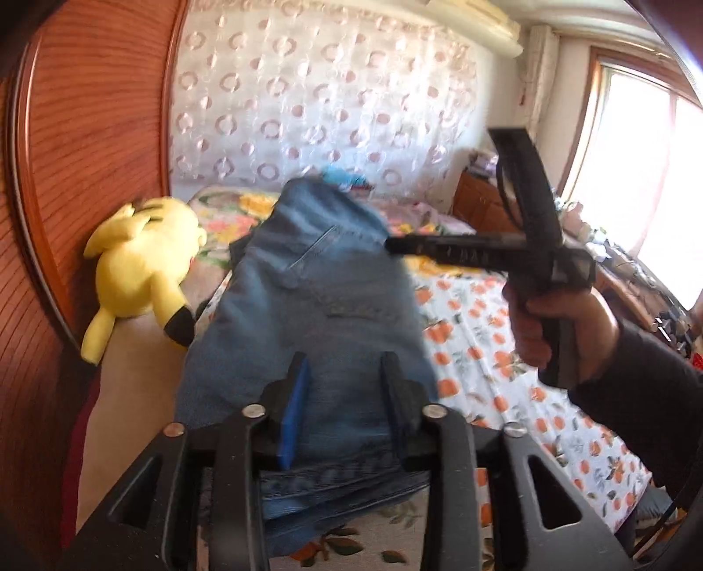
Query: Tell me the distance from the viewpoint to the spot at column 315, row 63. [centimeters]
Result: About 129.1 centimeters
Query: Tell me the distance from the viewpoint to the spot at column 359, row 423. [centimeters]
Result: About 11.2 centimeters
Query: Tell me the distance from the viewpoint to the spot at column 127, row 370. [centimeters]
Result: About 36.1 centimeters
